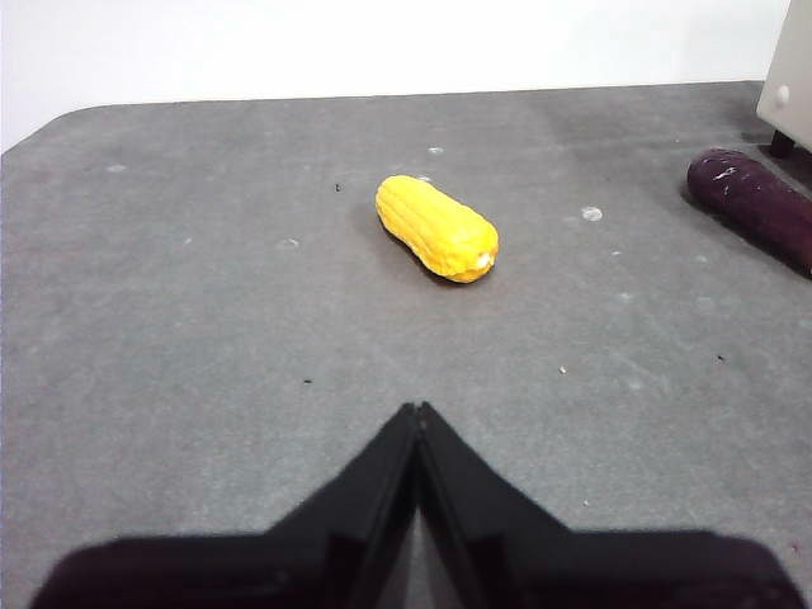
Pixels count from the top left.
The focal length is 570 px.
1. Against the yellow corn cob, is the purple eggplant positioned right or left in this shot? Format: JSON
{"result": "right"}
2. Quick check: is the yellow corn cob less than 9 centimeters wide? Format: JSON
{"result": true}
